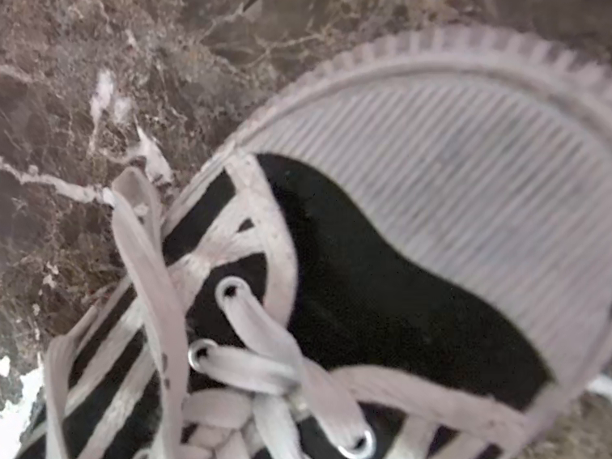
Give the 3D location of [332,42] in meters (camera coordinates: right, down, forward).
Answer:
(0.005, -0.049, 0.164)

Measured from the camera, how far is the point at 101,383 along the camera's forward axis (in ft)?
0.423

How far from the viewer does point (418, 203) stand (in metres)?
0.123

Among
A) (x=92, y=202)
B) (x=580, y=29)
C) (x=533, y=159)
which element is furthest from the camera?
(x=92, y=202)

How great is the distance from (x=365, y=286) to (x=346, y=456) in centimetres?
3.5

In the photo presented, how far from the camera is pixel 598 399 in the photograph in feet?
0.515

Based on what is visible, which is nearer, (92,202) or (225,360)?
(225,360)

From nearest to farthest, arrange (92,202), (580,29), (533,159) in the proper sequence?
(533,159) → (580,29) → (92,202)

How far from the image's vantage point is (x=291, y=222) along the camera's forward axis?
13.0 centimetres

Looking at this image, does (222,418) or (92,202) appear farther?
(92,202)

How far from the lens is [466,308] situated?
0.123 metres

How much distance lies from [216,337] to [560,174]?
2.96 inches

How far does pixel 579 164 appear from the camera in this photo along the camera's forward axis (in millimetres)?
119

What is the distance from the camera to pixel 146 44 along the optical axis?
0.174 metres

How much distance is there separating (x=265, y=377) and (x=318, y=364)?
0.012 meters

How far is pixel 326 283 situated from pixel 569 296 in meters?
0.044

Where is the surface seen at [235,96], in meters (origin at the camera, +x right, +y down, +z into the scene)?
(-0.023, -0.038, 0.169)

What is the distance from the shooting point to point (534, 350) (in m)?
0.122

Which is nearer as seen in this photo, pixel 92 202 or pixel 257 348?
pixel 257 348

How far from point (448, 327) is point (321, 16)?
0.089 m

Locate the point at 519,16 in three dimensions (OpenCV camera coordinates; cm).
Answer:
(4.9, -4.9, 15.6)

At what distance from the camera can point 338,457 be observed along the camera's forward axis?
0.126m

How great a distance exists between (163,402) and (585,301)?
0.277 feet
